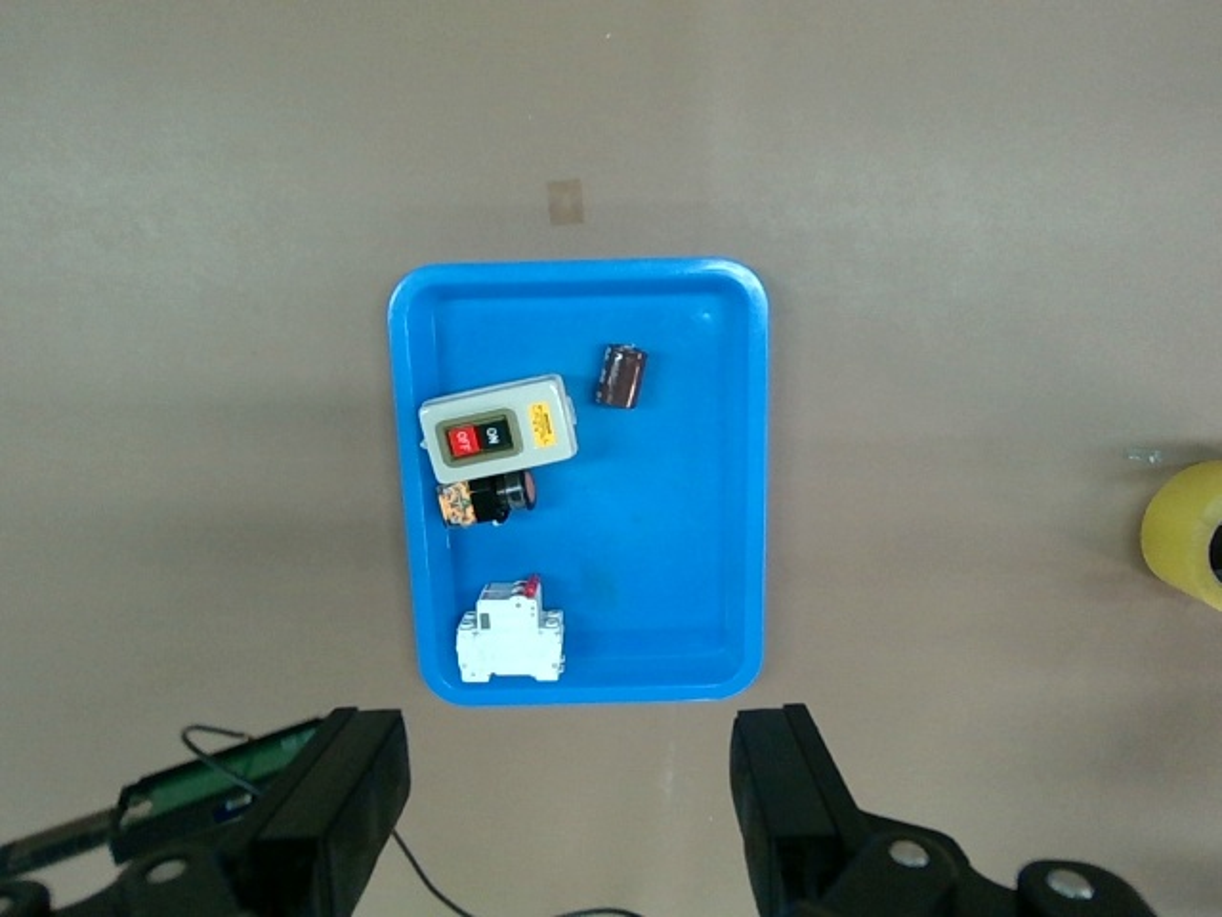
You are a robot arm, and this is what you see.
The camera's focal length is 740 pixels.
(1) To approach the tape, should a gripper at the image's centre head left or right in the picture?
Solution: right
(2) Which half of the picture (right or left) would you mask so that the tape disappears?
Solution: right
